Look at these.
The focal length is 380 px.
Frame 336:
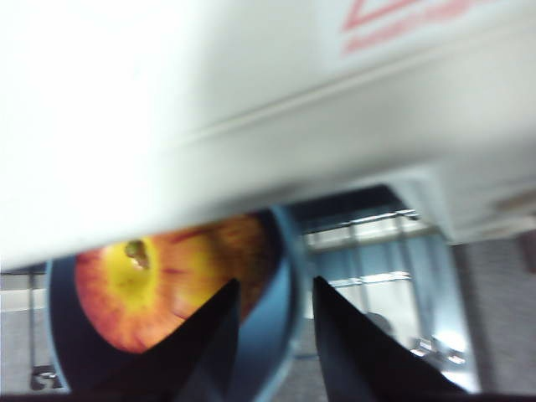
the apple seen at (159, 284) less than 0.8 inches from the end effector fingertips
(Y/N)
N

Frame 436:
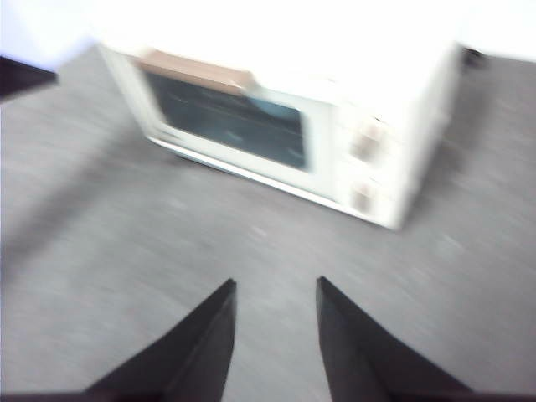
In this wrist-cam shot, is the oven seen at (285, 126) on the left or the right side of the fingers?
right

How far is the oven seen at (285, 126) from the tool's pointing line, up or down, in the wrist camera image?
up by 0.1 inches

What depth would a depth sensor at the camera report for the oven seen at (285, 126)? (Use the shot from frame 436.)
about 15.1 inches

